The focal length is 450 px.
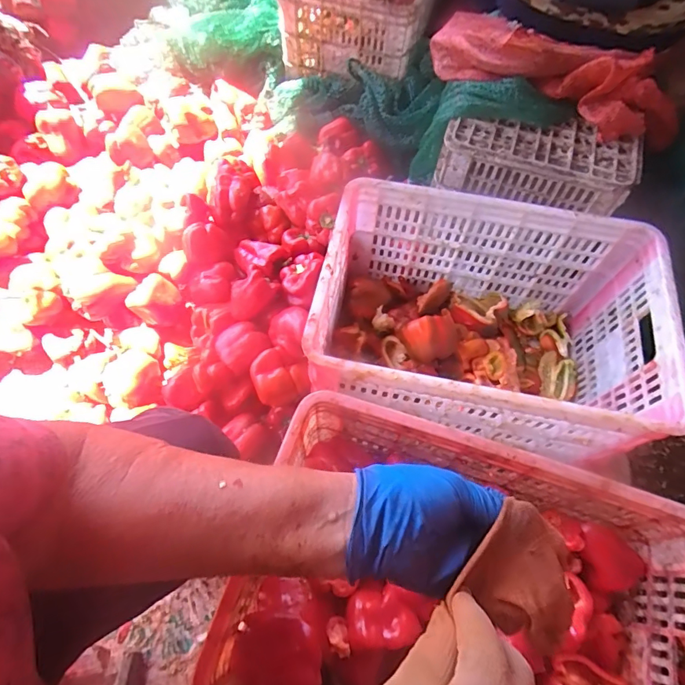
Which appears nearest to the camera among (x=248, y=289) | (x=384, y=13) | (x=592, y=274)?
(x=248, y=289)

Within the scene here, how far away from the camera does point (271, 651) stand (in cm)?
50.2

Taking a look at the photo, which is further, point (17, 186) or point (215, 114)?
point (215, 114)

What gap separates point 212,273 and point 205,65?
74.5cm

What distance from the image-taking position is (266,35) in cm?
118.4

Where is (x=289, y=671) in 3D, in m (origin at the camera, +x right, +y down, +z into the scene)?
(-0.058, 0.354, 0.481)

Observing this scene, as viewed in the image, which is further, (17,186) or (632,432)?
(17,186)

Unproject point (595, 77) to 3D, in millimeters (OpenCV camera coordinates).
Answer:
(445, -467, 789)

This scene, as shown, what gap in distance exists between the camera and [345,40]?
117.1 centimetres

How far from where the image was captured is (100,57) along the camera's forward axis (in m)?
1.21

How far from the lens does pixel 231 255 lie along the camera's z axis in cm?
84.6

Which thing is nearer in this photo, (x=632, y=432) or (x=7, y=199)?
(x=632, y=432)

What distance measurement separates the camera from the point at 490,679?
0.761 ft

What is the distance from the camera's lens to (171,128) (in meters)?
1.04

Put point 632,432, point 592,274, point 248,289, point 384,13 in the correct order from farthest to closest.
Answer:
point 384,13, point 592,274, point 248,289, point 632,432

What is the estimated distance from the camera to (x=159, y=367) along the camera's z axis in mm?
847

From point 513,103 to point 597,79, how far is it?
0.14 meters

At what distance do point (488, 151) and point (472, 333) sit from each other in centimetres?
33.0

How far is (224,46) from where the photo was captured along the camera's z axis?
3.861 ft

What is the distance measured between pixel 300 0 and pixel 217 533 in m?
1.28

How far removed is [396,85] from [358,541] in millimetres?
1147

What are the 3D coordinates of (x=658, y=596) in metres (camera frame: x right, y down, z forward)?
(0.394, 0.316, 0.564)

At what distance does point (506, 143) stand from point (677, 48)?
1.06 m
